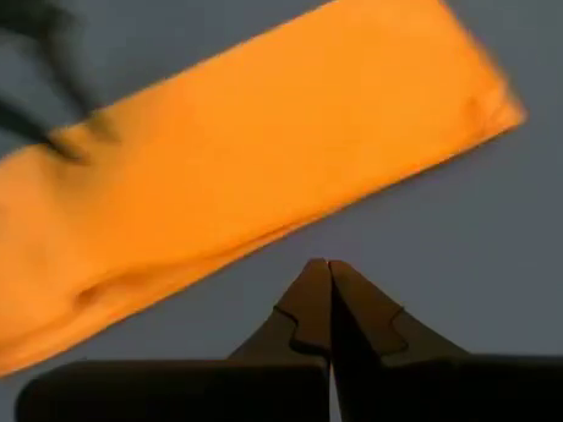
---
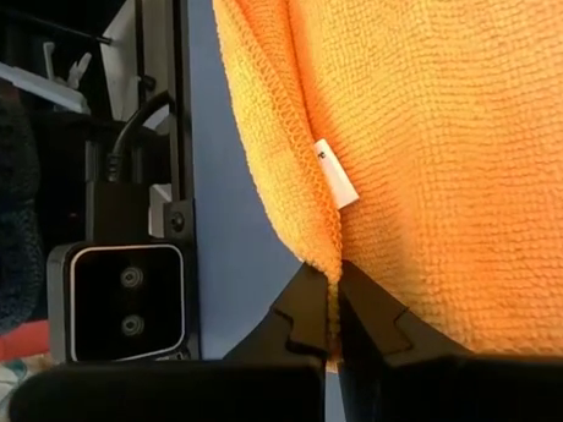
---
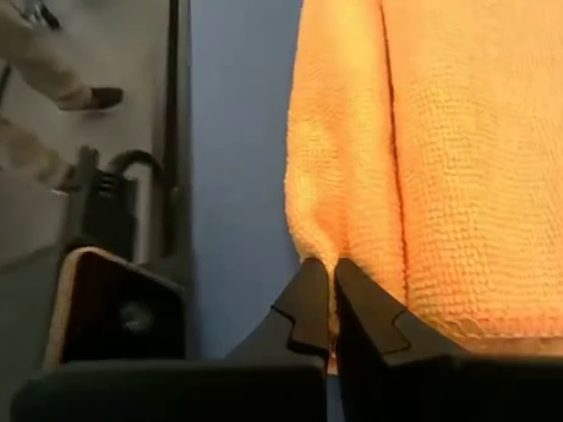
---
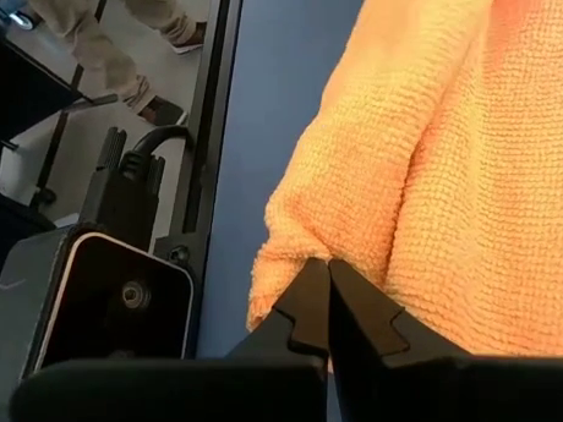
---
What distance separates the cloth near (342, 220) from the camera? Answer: 4.2 inches from the camera.
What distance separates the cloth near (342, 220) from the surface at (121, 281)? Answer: Around 2.4 inches, point to point.
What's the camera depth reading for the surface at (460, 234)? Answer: 4.1 inches from the camera.
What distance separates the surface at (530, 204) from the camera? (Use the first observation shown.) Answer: 9.6 inches.
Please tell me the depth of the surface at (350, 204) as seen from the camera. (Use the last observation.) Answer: I'd estimate 4.2 inches.
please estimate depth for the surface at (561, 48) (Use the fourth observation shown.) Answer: Around 4.7 inches.
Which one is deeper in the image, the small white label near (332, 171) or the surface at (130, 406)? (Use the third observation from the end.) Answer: The small white label near (332, 171), I'd say.
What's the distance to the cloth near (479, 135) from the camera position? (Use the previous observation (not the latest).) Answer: Maybe 4.6 inches.
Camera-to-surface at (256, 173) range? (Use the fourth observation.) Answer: The camera is 6.1 inches from the surface at (256, 173).
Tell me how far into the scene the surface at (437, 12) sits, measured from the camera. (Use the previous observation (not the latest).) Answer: The camera is 5.6 inches from the surface at (437, 12).
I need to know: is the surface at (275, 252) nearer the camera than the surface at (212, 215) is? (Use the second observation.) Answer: Yes
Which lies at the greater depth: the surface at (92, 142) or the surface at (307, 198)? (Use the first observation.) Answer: I think the surface at (92, 142).
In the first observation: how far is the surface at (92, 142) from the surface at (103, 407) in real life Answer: It comes to 12.8 inches.
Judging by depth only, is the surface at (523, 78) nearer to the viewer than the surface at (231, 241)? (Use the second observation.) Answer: Yes
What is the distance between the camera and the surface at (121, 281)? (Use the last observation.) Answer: It's 4.2 inches away.
